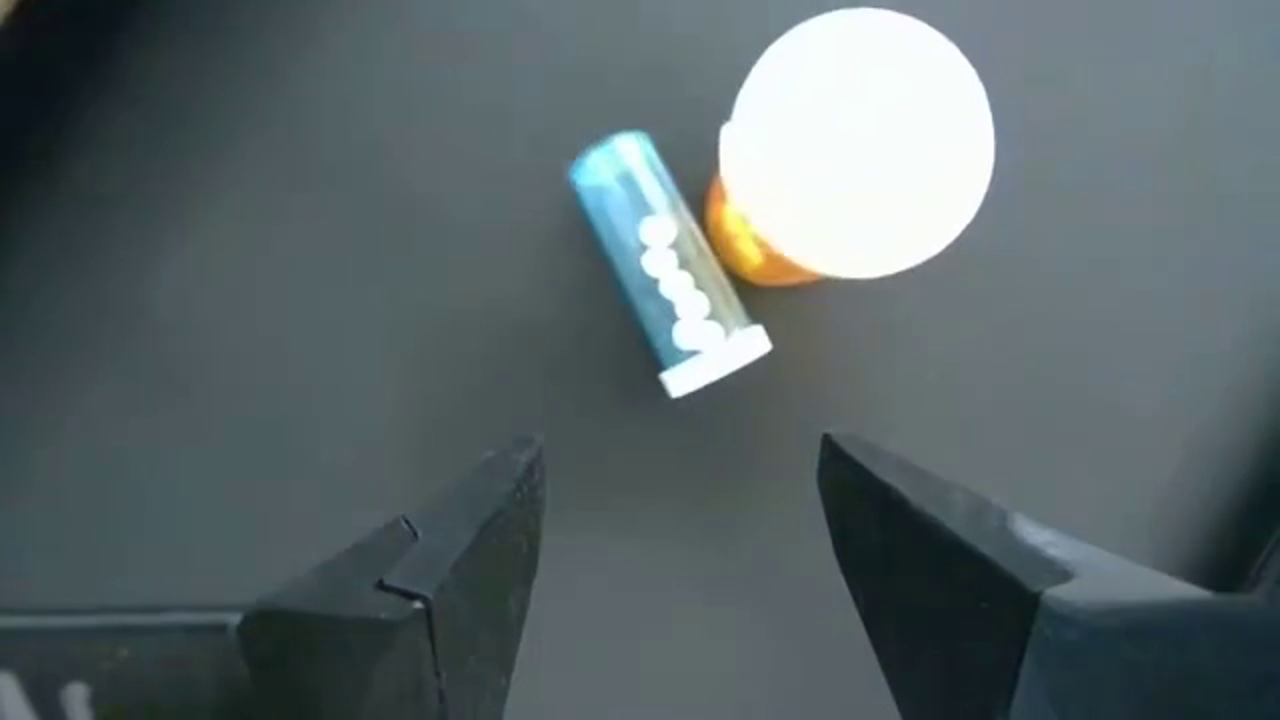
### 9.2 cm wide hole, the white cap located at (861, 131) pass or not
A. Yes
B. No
A

